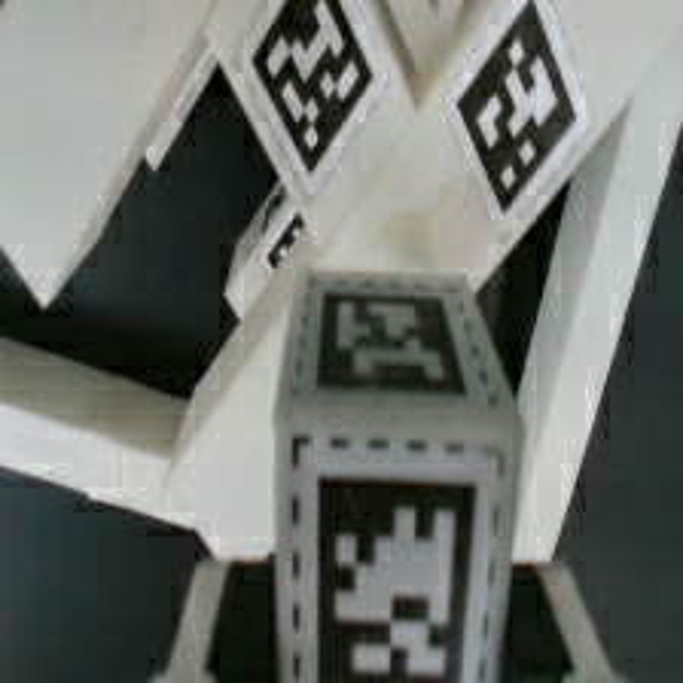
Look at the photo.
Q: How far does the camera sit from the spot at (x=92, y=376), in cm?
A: roughly 24.0 cm
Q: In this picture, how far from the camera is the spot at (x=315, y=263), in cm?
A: roughly 12.6 cm
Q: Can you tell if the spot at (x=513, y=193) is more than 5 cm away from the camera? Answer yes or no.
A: yes
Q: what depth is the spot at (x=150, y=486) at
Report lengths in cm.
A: roughly 22.7 cm
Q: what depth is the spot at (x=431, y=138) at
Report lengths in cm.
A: roughly 11.7 cm
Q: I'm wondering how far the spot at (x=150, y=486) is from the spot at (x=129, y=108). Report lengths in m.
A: roughly 0.140 m
